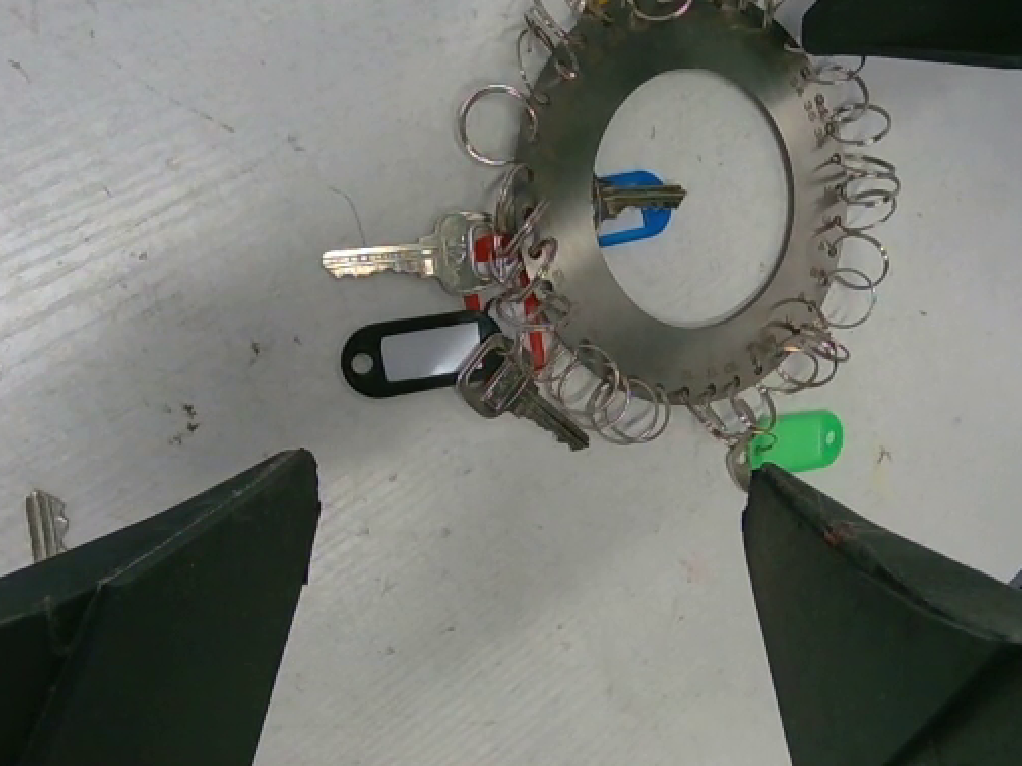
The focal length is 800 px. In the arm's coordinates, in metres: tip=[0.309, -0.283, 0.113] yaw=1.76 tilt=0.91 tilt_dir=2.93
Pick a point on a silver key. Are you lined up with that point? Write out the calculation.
Silver key: at (444, 254)
Where the gripper would land, going straight down: (395, 418)
Offset right in the picture ≈ 0.014 m
Offset up in the picture ≈ 0.049 m
Picture right, in the arm's axes = (cos(yaw), sin(yaw)) = (cos(1.76), sin(1.76)) = (-0.188, 0.982)
Picture up, in the arm's axes = (-sin(yaw), cos(yaw)) = (-0.982, -0.188)
Move = offset right × picture right + offset up × picture up = 0.014 × (-0.188, 0.982) + 0.049 × (-0.982, -0.188) = (-0.051, 0.005) m
New position = tip + move = (0.309, -0.283) + (-0.051, 0.005) = (0.258, -0.278) m
Distance to move = √((-0.051)² + 0.005²) = 0.051 m
Lined up (within 0.02 m)? 0.051 ≥ 0.02, so no
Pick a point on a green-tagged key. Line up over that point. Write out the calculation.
Green-tagged key: at (807, 440)
Where the gripper would land, going straight down: (395, 418)
Offset right in the picture ≈ 0.159 m
Offset up in the picture ≈ -0.015 m
Picture right, in the arm's axes = (cos(yaw), sin(yaw)) = (cos(1.76), sin(1.76)) = (-0.188, 0.982)
Picture up, in the arm's axes = (-sin(yaw), cos(yaw)) = (-0.982, -0.188)
Move = offset right × picture right + offset up × picture up = 0.159 × (-0.188, 0.982) + (-0.015) × (-0.982, -0.188) = (-0.015, 0.159) m
New position = tip + move = (0.309, -0.283) + (-0.015, 0.159) = (0.294, -0.124) m
Distance to move = √((-0.015)² + 0.159²) = 0.160 m
Lined up already (within 0.02 m)? 0.160 ≥ 0.02, so no
